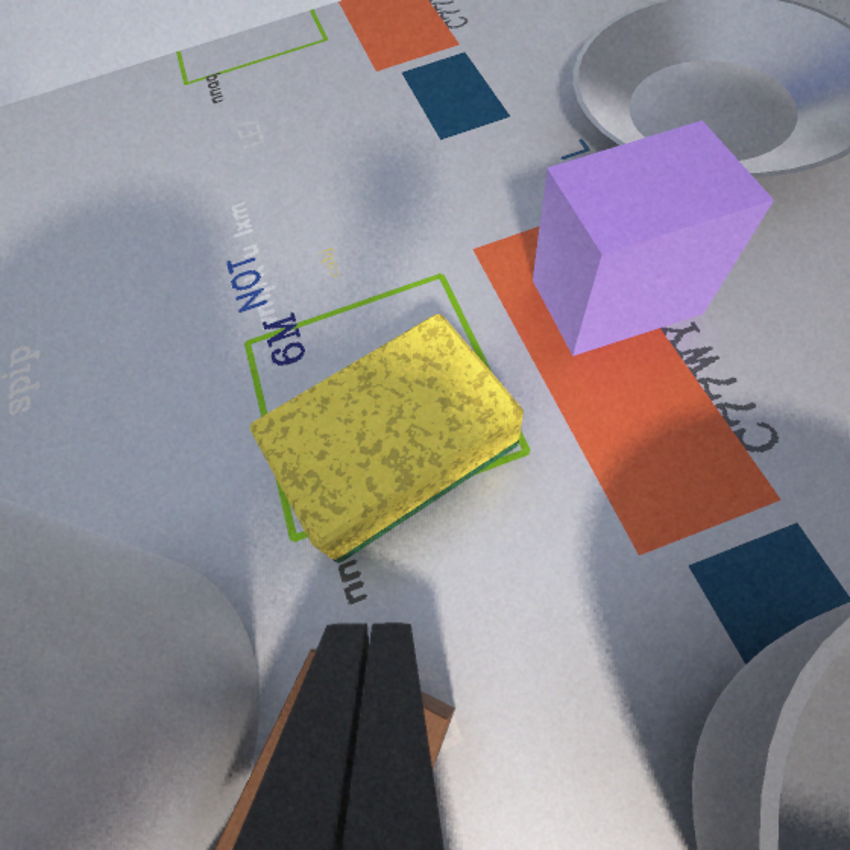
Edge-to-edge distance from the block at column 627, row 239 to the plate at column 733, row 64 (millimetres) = 26 mm
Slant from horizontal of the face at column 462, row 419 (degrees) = 0°
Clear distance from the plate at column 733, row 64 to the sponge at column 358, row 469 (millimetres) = 139 mm
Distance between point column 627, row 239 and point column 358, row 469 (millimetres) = 127 mm
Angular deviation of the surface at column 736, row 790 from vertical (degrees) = 4°
